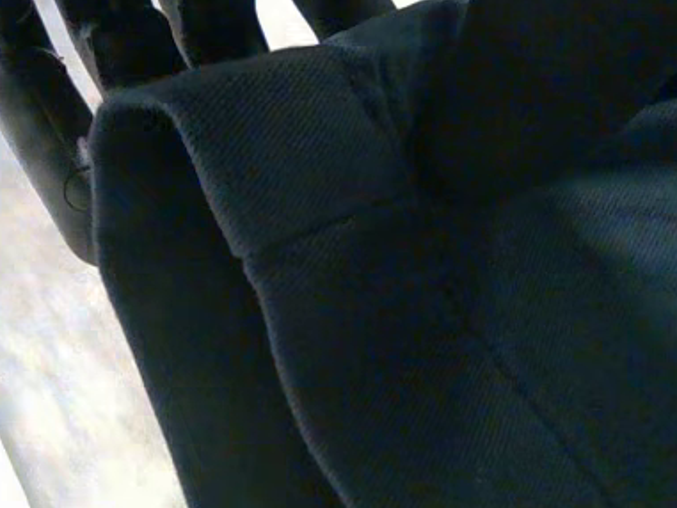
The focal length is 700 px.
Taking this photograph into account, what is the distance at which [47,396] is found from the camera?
1.63m

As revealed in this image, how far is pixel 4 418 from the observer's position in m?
1.60

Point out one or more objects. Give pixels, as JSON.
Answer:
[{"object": "dark shorts", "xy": [517, 407]}]

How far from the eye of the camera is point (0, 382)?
5.269 feet

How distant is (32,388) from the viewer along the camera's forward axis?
162.7cm

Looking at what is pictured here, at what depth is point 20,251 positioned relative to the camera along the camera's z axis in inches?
65.20
